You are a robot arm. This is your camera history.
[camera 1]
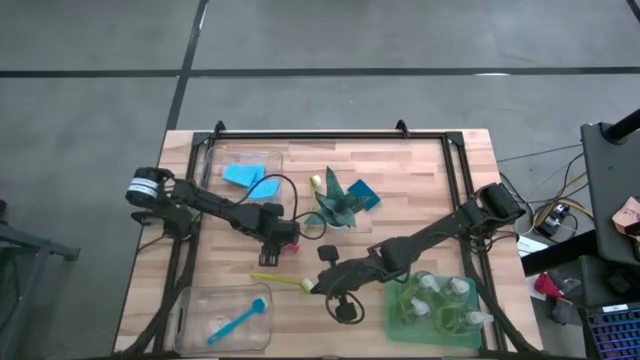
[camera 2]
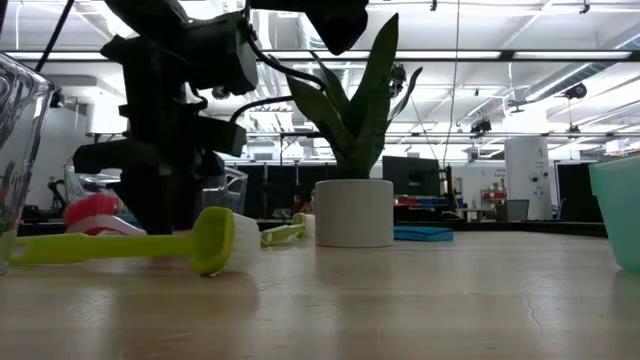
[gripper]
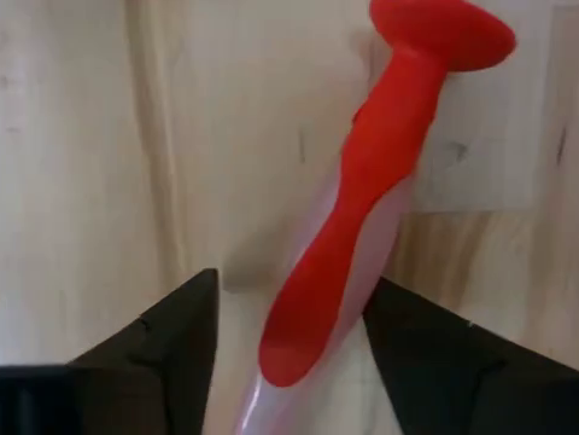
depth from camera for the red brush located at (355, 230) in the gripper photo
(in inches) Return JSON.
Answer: {"value_in": 3.2}
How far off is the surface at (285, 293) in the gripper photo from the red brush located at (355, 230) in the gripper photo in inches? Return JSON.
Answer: {"value_in": 0.8}
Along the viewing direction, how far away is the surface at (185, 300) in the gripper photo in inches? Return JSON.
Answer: {"value_in": 3.3}
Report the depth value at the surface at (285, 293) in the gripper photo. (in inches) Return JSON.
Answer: {"value_in": 3.4}
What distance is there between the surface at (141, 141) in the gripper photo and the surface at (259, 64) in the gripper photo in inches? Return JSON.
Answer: {"value_in": 1.3}
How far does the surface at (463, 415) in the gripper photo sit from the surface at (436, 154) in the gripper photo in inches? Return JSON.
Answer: {"value_in": 2.1}
